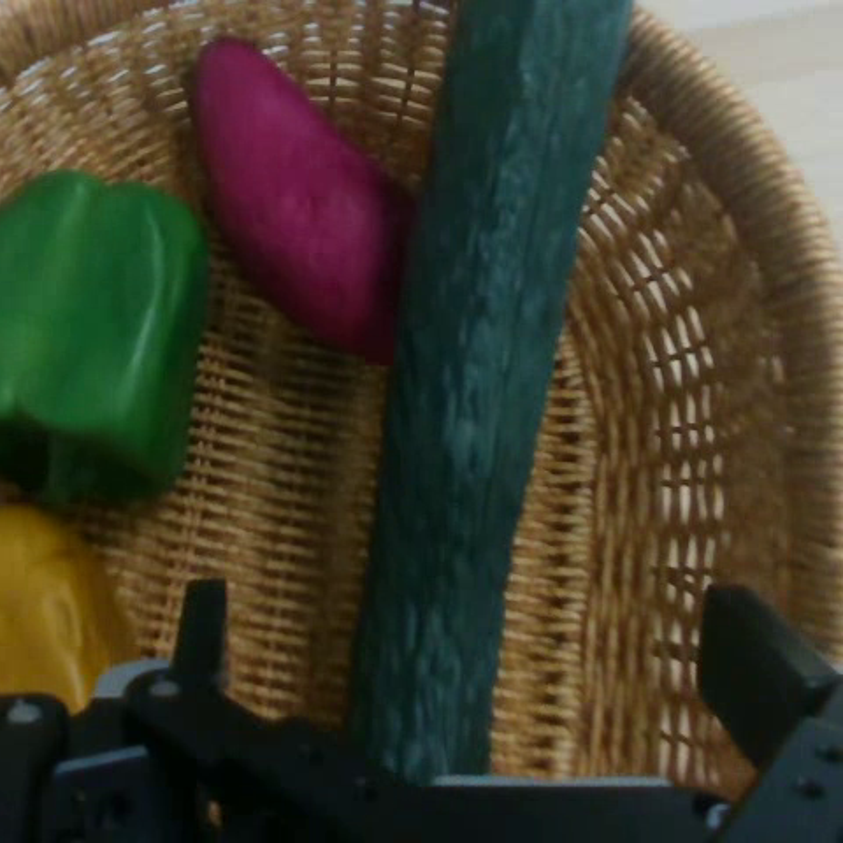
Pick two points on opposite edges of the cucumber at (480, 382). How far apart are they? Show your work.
True size ≈ 3.6 cm
Endpoints: (394, 366), (546, 395)
Apparent size = sqrt((546 - 394)^2 + (395 - 366)^2) = 155 px
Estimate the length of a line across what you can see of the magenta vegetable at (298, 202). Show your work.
True size ≈ 4.7 cm
Endpoints: (238, 264), (355, 145)
Apparent size = sqrt((355 - 238)^2 + (264 - 145)^2) = 167 px
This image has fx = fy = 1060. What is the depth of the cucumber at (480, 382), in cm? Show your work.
Depth = focal length * true size / apparent size = 1060 * 3.6 / 155 = 24.6 cm
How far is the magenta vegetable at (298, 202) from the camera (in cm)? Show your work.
Depth = focal length * true size / apparent size = 1060 * 4.7 / 167 = 29.8 cm
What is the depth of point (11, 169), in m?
0.32
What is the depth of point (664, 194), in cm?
27.7
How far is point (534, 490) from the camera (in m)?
0.30
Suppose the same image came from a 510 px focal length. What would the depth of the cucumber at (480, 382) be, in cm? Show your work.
Depth = focal length * true size / apparent size = 510 * 3.6 / 155 = 11.8 cm
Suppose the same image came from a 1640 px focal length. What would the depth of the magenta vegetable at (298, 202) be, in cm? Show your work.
Depth = focal length * true size / apparent size = 1640 * 4.7 / 167 = 46.2 cm
